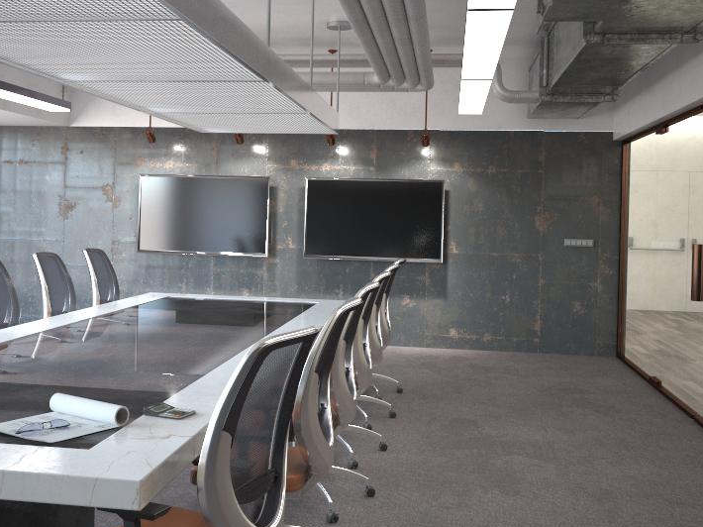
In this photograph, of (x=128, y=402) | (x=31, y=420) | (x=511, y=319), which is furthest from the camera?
(x=511, y=319)

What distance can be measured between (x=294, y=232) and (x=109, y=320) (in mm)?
4608

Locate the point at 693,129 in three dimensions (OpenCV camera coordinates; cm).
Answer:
(276, -109, 718)

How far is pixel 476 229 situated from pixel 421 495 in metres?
5.71

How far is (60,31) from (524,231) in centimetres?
713

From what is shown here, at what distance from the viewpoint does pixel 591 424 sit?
265 inches

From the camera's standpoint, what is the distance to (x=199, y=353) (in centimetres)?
475

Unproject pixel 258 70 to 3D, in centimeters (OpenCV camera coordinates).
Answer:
(-51, -107, 482)

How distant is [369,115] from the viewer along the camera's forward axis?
10289 millimetres

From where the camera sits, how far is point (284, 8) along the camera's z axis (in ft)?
25.4

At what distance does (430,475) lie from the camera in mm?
5242

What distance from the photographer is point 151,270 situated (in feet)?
35.0

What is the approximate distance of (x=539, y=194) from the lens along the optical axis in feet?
33.2

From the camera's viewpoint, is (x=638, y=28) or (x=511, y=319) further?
(x=511, y=319)

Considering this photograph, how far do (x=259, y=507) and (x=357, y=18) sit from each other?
372 centimetres

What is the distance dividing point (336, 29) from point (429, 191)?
250 cm

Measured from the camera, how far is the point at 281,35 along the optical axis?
8.90 meters

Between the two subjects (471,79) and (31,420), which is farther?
(471,79)

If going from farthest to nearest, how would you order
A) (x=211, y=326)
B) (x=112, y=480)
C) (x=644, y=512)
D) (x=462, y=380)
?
(x=462, y=380), (x=211, y=326), (x=644, y=512), (x=112, y=480)

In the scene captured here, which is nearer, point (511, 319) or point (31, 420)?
point (31, 420)

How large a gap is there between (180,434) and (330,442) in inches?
36.8

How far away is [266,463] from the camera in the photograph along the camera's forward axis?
9.65 feet

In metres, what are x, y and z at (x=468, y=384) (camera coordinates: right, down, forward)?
(1.07, 1.10, 8.14)
